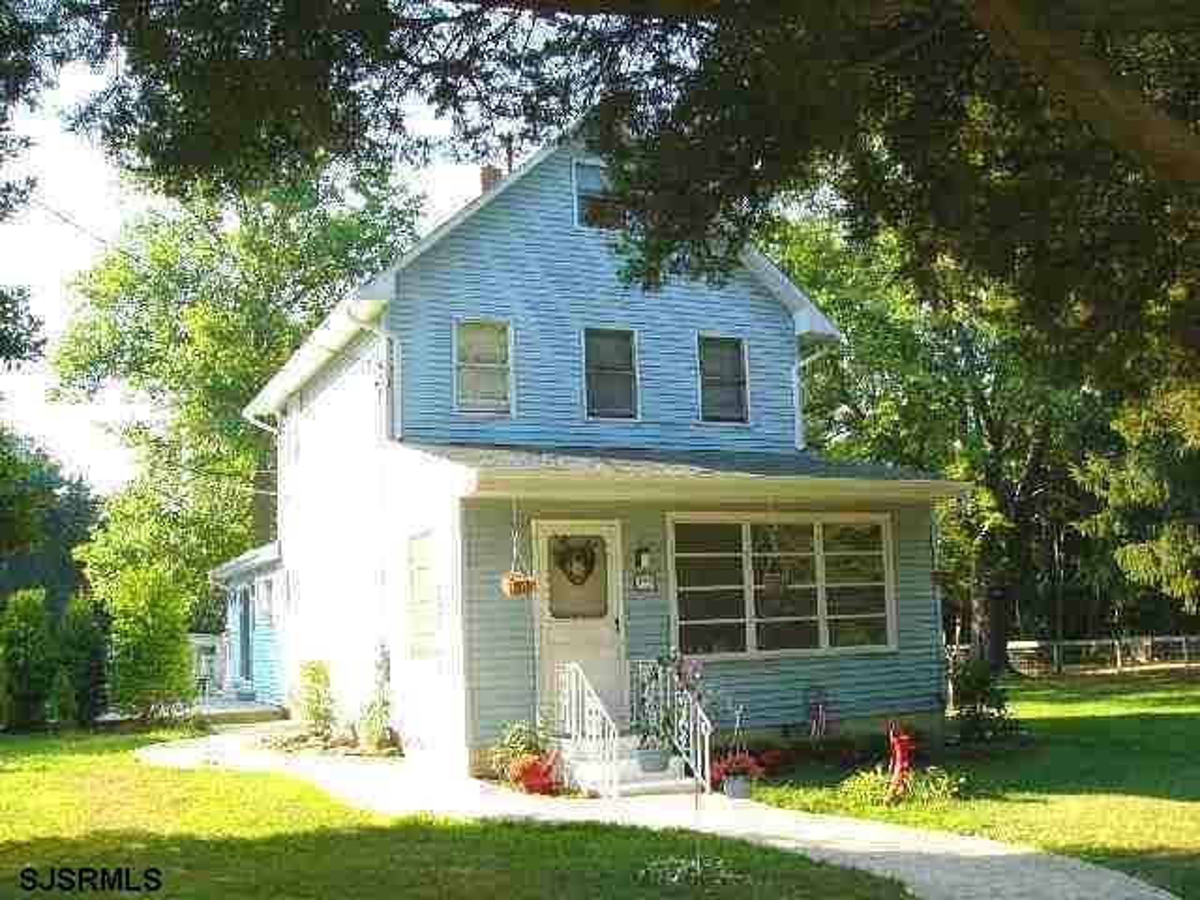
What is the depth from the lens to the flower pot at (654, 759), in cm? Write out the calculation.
Edges: (634, 755), (670, 755)
True size across the view ≈ 34.9 cm
Apparent size = 670 - 634 = 36 px
Focal length ≈ 1240 px
Distance = focal length · true size / apparent size = 1240 · 34.9 / 36 = 1202.1 cm
